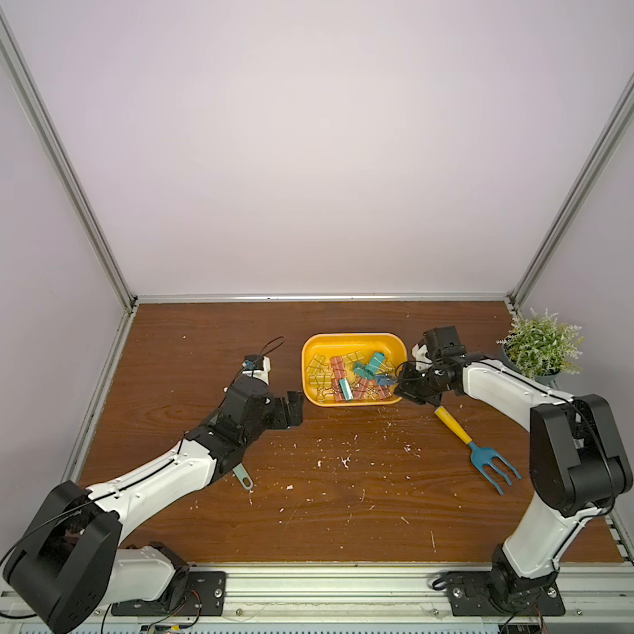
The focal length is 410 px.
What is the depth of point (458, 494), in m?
0.86
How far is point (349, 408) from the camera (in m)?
1.00
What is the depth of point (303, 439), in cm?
94.5
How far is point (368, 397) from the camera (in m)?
0.99
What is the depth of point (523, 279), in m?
1.21
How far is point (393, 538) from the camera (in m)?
0.81
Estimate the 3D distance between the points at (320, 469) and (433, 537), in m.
0.26
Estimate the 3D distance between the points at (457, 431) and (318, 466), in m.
0.33
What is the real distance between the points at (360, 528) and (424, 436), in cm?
25.9
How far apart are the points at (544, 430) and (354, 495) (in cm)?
46.8
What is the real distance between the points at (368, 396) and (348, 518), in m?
0.28
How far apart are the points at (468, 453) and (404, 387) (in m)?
0.23
